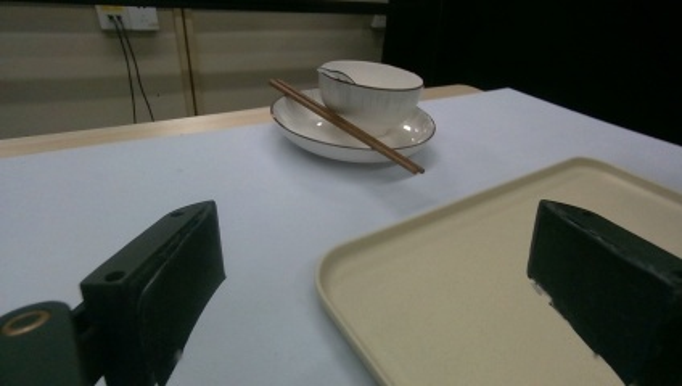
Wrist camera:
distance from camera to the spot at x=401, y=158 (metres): 0.296
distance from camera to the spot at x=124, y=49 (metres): 1.223
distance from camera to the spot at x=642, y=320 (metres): 0.060
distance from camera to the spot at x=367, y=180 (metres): 0.327
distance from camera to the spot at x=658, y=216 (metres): 0.325
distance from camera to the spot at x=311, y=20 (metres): 1.586
